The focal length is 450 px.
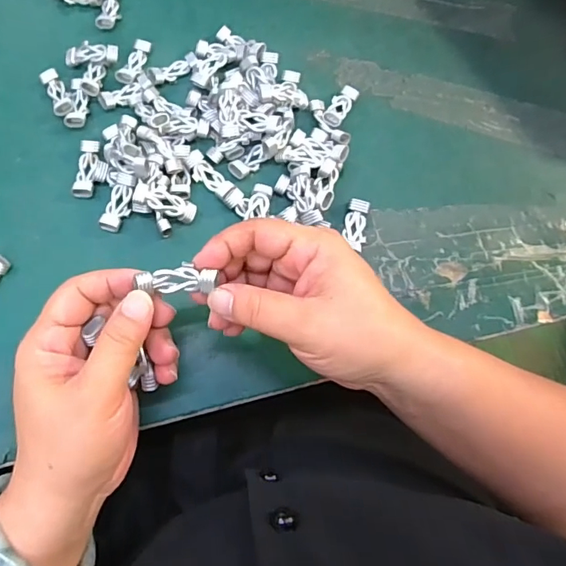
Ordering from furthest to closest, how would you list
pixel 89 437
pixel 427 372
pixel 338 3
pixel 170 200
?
pixel 338 3, pixel 170 200, pixel 427 372, pixel 89 437

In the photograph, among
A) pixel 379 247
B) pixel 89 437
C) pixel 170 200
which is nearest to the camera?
pixel 89 437

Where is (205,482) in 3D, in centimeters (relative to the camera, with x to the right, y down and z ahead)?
(-5.4, 12.8, 32.1)

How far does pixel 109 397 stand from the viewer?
0.212 m

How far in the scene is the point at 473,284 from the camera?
0.341 m

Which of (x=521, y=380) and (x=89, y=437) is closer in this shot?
(x=89, y=437)

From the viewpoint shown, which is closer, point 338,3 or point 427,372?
point 427,372

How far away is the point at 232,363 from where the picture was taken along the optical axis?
0.999 ft

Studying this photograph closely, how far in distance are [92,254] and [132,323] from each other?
10.8cm

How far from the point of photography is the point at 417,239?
34.1 cm

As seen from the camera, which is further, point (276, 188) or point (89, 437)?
point (276, 188)

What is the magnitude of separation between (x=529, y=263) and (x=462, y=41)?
209mm

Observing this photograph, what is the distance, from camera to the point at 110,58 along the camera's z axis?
1.072 ft

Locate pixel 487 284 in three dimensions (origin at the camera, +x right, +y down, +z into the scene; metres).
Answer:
(0.142, -0.003, 0.342)

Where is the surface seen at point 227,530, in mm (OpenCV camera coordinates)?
(-27, 108, 222)

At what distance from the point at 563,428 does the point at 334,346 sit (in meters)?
0.134

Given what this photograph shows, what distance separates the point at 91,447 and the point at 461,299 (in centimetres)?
25.4

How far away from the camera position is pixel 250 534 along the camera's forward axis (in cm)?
21.5

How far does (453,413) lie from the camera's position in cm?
25.1

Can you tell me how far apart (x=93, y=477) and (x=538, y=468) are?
0.221 metres

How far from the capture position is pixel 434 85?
1.244 feet

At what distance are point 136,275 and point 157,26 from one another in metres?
0.254

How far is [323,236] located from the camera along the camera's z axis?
0.768ft
